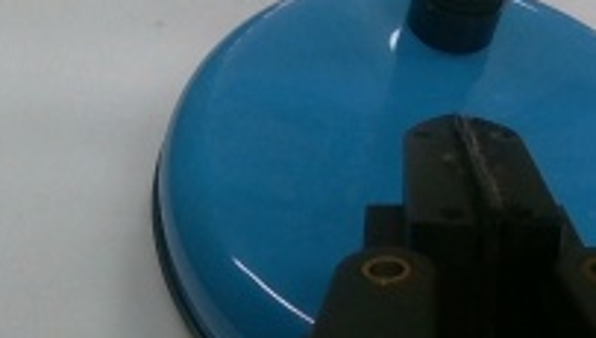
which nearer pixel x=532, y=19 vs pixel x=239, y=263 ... pixel x=239, y=263
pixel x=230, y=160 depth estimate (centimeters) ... 13.9
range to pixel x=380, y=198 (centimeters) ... 13.4
